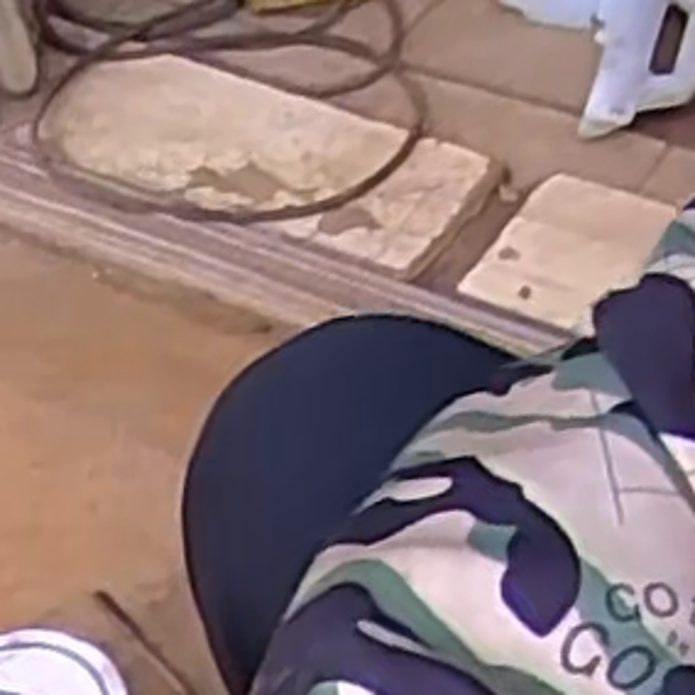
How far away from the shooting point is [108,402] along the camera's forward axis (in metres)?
1.15

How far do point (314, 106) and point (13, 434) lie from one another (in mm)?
555

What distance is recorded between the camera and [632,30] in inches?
57.15

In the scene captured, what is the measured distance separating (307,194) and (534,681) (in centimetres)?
111.6

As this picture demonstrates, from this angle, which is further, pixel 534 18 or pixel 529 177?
pixel 534 18

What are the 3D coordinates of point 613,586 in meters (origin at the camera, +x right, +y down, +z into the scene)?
(0.060, 0.054, 0.346)

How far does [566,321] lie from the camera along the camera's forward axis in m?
1.28

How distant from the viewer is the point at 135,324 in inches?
50.62

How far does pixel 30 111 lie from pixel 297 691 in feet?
4.21

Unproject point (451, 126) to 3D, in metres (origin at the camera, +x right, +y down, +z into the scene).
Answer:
(0.099, -0.211, 1.476)

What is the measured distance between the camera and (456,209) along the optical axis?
4.500ft

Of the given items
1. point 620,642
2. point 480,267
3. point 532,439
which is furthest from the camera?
point 480,267

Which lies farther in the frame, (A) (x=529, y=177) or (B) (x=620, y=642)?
(A) (x=529, y=177)

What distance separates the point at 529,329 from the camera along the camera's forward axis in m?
1.26

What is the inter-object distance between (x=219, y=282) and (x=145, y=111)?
308 mm

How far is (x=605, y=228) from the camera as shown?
1.37 meters

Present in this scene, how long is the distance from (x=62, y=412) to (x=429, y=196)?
417mm

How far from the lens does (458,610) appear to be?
13.48 inches

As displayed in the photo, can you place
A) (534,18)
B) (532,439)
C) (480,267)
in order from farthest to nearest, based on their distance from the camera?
1. (534,18)
2. (480,267)
3. (532,439)

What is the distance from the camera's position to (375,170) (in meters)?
1.43

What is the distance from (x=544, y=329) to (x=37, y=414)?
1.373ft

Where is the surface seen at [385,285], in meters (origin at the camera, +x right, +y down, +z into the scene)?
(0.032, -0.053, 1.313)
